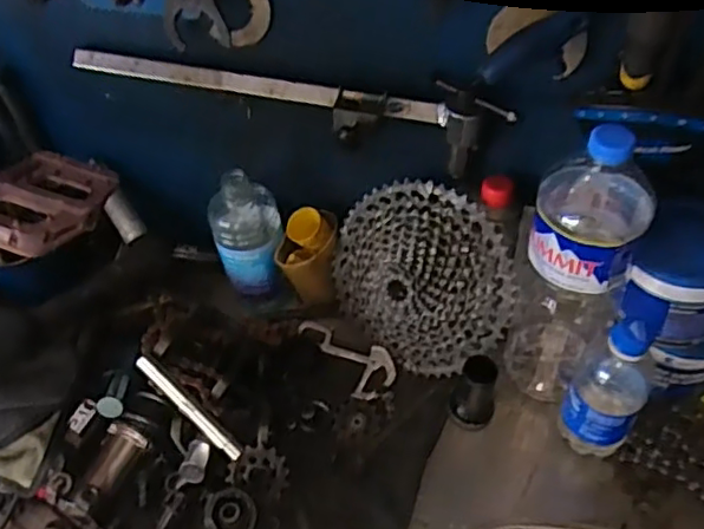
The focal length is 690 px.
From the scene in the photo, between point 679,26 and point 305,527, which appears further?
point 305,527

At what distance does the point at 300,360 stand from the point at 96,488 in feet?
0.74

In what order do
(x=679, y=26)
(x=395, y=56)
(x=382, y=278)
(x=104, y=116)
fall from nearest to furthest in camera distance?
(x=679, y=26) → (x=395, y=56) → (x=382, y=278) → (x=104, y=116)

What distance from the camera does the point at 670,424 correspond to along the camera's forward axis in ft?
2.17

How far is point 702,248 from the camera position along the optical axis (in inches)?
23.26

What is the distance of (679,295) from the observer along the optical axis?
1.879 ft

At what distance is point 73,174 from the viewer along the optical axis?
576 mm

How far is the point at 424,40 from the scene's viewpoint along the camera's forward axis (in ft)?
1.96

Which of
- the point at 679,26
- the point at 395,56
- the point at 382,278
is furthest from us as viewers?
the point at 382,278

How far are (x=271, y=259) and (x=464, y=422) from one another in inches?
10.29

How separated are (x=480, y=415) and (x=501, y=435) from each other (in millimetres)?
32

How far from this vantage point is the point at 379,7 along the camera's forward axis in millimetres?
589

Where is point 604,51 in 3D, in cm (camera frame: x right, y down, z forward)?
(19.7, -16.6, 54.2)

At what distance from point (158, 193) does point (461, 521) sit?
46.9 centimetres

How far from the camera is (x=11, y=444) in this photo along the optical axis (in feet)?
2.01

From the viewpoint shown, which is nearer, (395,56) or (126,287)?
(395,56)

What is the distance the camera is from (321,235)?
0.73 m

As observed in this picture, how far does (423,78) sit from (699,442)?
1.392 ft

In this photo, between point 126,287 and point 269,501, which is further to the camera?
point 126,287

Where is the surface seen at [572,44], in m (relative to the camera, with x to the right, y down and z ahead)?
(0.174, -0.174, 0.549)

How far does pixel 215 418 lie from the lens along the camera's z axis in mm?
652

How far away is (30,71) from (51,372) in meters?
0.32

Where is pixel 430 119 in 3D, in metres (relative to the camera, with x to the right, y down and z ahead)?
(0.070, -0.128, 0.616)
